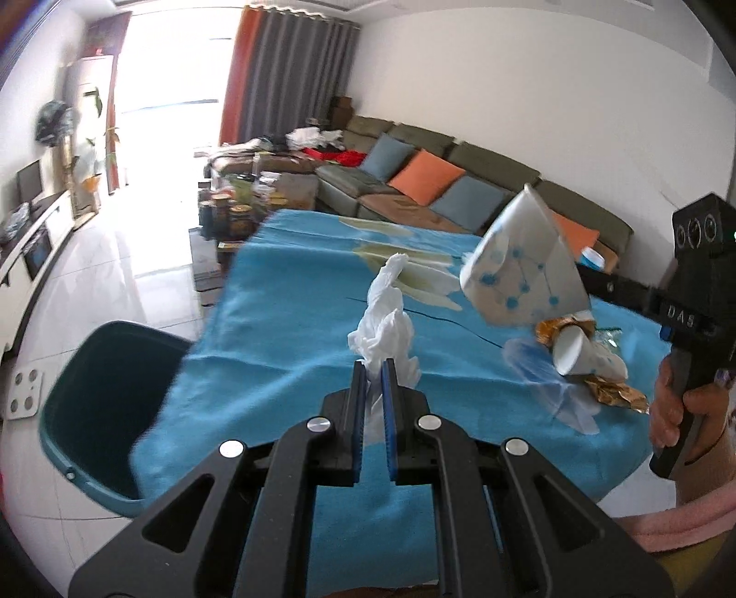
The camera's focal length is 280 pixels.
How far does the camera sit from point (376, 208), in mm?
around 1699 mm

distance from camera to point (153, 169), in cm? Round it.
around 258 cm

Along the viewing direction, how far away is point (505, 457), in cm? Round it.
around 6 cm

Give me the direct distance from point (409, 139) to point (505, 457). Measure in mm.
around 2546 mm

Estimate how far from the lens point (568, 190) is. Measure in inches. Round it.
around 53 in

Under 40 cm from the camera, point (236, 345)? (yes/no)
yes

